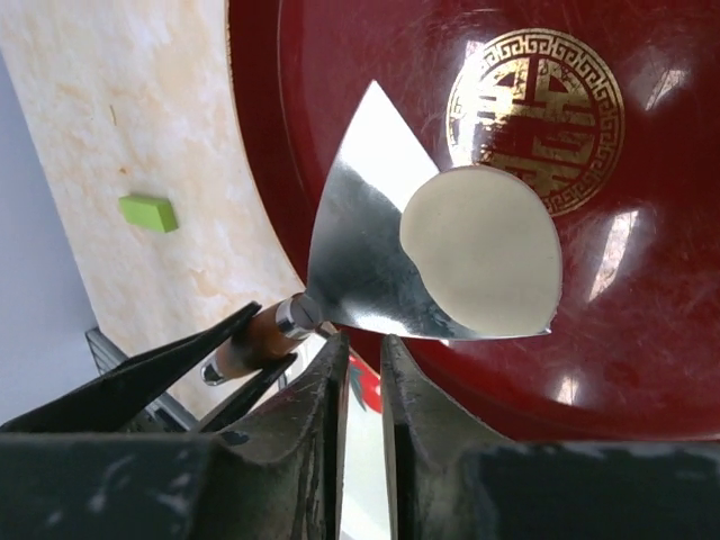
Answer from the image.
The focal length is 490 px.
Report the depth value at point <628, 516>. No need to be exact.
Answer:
3 cm.
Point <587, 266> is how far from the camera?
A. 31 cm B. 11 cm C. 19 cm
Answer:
C
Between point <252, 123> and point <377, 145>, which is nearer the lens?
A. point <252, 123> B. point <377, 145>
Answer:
B
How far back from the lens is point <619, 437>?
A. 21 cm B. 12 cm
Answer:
A
